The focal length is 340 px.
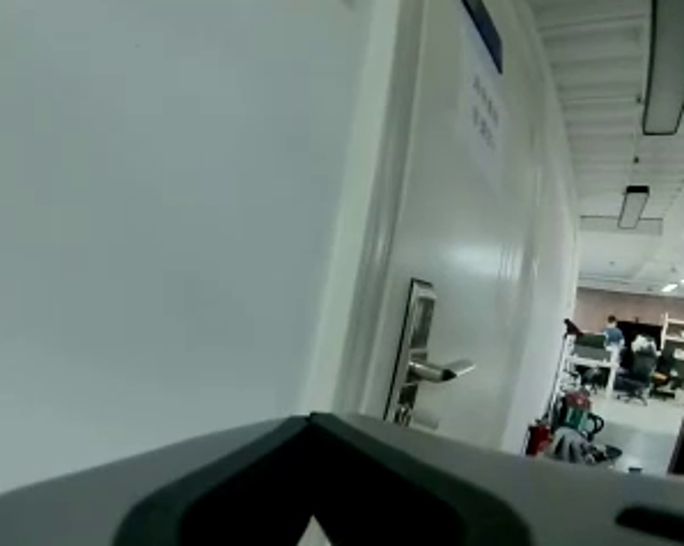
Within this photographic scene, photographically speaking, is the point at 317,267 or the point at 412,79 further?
the point at 412,79

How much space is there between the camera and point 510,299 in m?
0.999

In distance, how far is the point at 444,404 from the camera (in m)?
0.674

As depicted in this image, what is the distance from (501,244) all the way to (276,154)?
734 mm

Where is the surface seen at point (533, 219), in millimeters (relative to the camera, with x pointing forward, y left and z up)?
(1194, -708, 189)

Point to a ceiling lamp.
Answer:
[675, 40]

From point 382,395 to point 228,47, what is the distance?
0.450 metres

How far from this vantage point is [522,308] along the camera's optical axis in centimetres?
116.7

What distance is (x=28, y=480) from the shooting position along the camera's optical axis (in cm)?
15.5

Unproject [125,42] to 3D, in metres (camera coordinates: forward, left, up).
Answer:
(0.170, 0.138, 0.149)

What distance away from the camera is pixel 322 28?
30.0 cm

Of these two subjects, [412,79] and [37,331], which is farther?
[412,79]

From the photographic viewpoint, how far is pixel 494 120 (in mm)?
742

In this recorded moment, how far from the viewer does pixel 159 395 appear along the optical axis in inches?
8.94

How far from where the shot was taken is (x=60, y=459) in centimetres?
17.2

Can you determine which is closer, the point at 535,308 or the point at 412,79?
the point at 412,79

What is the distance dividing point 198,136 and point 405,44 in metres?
0.319

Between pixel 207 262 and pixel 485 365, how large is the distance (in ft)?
2.713
